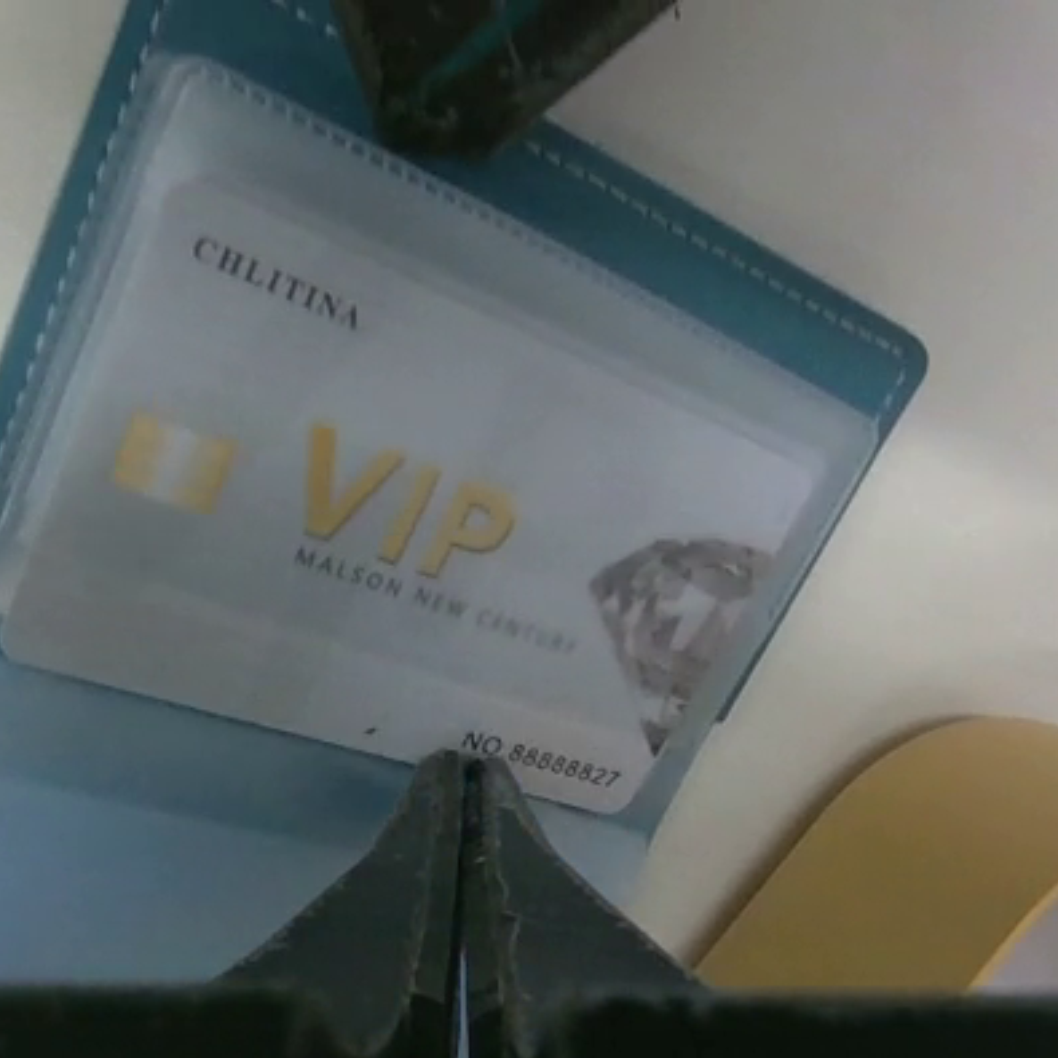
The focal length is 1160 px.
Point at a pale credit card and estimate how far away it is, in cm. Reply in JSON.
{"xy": [397, 534], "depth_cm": 13.3}
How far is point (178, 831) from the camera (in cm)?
13.6
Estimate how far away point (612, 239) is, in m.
0.132
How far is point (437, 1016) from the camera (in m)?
0.074
